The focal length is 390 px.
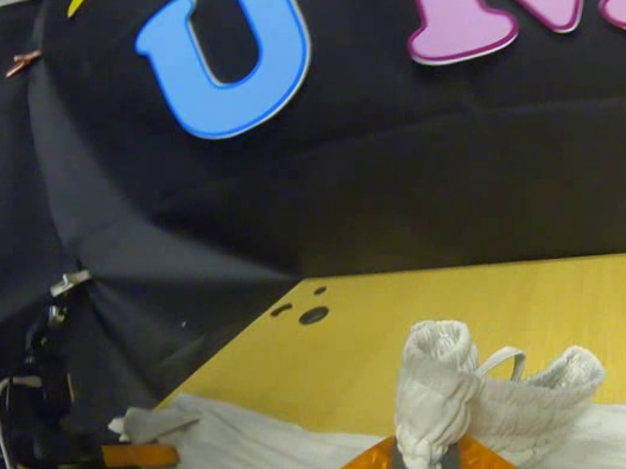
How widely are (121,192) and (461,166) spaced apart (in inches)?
25.50

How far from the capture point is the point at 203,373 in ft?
1.982

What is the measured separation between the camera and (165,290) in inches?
32.11

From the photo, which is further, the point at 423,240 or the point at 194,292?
the point at 194,292

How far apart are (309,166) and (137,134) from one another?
1.124 feet

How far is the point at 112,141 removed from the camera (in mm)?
657

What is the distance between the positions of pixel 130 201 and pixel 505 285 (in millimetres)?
720

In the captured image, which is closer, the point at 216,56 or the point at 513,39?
the point at 513,39

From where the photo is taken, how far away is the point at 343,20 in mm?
392

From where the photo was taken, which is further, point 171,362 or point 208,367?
point 171,362

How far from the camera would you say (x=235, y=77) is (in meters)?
0.499

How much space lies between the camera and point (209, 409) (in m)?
0.462

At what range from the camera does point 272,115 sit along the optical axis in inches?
20.20

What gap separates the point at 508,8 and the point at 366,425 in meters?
0.515

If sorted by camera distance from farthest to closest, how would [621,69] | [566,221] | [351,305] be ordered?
1. [351,305]
2. [566,221]
3. [621,69]

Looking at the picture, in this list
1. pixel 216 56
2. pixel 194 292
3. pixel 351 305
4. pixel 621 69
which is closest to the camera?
pixel 621 69

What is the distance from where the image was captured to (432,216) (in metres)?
0.511

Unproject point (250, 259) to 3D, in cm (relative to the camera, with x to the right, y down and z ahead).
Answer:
(-12.5, 5.3, 74.2)

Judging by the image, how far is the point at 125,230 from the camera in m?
0.780

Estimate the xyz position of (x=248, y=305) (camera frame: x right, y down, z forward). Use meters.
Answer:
(-0.140, 0.164, 0.783)

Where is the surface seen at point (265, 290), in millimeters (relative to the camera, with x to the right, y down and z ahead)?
(-100, 126, 767)

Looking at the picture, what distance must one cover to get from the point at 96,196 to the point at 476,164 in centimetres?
73.2

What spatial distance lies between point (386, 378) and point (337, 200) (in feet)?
0.980
